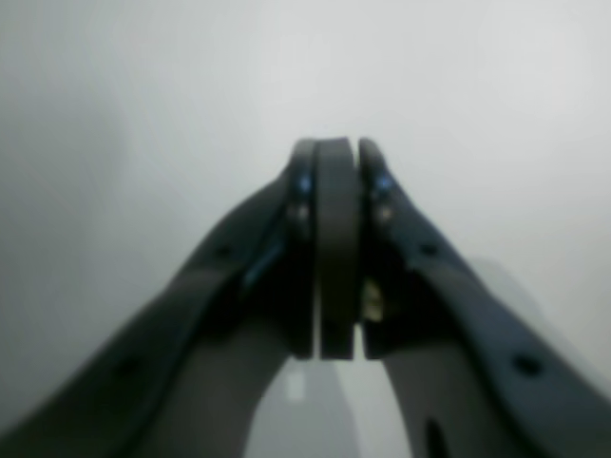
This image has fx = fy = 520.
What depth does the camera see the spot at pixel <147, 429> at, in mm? Around 57 mm.
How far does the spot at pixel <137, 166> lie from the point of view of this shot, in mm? I'd estimate 242 mm.
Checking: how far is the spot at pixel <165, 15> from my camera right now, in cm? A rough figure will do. 24 cm from the camera.
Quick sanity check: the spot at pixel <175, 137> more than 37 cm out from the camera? No
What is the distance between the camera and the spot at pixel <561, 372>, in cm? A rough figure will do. The depth is 6 cm.
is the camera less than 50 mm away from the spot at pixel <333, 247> No
